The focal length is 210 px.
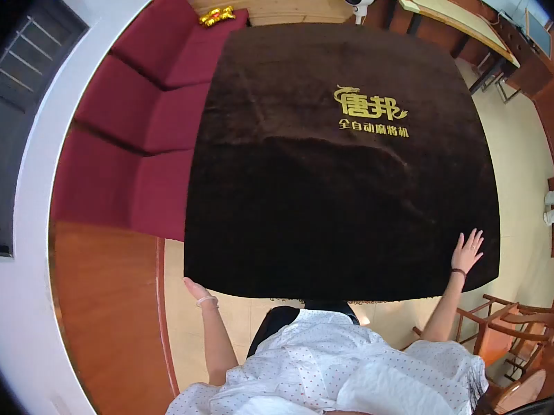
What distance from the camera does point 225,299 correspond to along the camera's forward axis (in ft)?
4.537

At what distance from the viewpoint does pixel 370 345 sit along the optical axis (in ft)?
0.712

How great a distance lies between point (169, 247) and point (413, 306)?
1812 millimetres

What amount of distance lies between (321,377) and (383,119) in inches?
24.50

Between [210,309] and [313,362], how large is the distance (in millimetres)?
328

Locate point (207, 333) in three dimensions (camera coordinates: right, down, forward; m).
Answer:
(-0.163, 0.285, 0.402)

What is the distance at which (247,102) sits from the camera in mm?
584

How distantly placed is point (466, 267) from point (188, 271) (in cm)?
76.1

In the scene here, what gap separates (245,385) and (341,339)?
0.147 m

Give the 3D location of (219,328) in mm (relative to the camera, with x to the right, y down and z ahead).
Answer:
(-137, 280, 423)

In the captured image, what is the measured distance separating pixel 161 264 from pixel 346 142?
58.40 inches

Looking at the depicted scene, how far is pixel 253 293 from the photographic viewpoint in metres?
0.531

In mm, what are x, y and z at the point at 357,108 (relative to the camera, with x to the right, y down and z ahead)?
(229, -287, 533)

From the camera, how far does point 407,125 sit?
1.649 ft

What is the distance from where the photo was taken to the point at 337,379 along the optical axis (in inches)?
7.04

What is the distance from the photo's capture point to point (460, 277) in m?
0.364

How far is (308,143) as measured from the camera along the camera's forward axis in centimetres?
52.8

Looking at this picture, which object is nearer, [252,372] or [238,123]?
[252,372]

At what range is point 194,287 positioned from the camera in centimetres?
50.9
